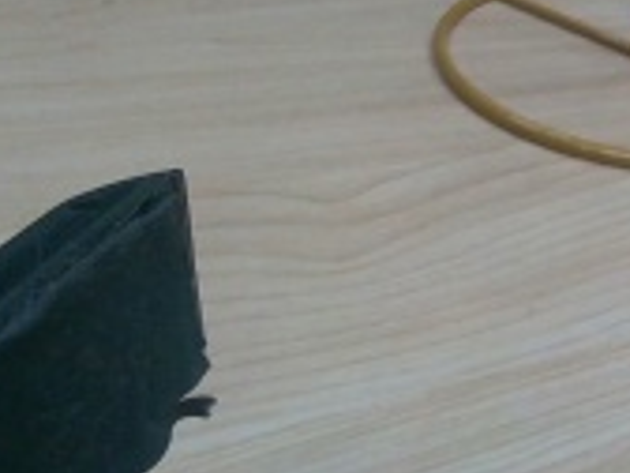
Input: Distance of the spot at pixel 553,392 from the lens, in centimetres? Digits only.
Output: 17.6
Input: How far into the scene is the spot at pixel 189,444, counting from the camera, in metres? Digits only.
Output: 0.175
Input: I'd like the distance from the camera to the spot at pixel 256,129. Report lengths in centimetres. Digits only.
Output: 26.8
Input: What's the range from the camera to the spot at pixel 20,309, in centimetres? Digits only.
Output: 6.9
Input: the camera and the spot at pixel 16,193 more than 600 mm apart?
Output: No
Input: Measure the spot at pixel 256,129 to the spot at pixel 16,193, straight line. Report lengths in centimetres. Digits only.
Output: 6.9
